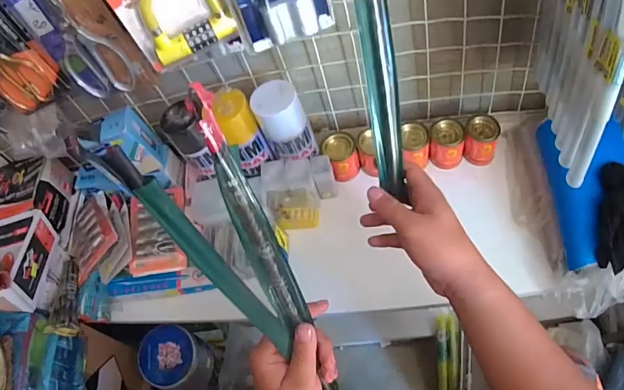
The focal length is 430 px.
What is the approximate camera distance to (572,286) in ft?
1.676

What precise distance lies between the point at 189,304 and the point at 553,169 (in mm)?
631

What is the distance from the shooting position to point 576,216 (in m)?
0.523

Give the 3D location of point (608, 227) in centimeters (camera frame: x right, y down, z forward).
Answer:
(40.4, 3.4, 47.6)

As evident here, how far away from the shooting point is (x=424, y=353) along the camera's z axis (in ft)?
2.899

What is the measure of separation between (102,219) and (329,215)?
365 millimetres

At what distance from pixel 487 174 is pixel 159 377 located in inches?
25.06

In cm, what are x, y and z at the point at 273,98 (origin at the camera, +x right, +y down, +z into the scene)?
(-4.9, -12.5, 54.5)

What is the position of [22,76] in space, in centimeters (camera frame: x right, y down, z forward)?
(-38.9, -17.2, 47.0)

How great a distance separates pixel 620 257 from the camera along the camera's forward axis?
1.524ft

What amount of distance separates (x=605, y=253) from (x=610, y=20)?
32.7 cm

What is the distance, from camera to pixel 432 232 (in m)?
0.373

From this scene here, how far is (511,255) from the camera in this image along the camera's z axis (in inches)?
23.27

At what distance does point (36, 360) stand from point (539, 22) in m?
0.881

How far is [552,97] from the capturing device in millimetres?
481

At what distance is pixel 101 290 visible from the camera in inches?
25.79

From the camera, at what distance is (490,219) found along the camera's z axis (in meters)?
0.622
